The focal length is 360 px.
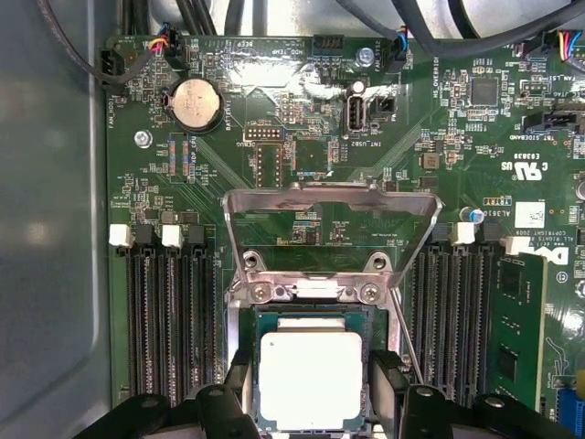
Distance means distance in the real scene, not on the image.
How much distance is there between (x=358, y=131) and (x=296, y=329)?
0.09 metres

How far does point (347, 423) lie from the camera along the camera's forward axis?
0.515ft

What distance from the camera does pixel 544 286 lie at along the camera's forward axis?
12.8 centimetres

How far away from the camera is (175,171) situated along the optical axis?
15.8cm

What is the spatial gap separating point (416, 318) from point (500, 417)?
0.216 ft

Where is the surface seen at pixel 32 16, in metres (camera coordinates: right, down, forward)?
(-0.083, -0.067, 0.115)

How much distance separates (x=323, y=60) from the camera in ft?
0.51

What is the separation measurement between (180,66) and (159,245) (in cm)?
7.6

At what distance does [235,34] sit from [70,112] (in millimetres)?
80

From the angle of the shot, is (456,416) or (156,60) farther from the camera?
(156,60)

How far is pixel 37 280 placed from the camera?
4.70 inches

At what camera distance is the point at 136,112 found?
0.513 ft

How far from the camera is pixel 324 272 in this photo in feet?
0.53

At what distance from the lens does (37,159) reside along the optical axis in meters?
0.12

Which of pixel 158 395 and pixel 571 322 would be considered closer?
pixel 158 395

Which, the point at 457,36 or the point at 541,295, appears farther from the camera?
the point at 457,36

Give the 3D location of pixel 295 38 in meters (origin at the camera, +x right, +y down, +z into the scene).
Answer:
(0.002, -0.080, 0.155)
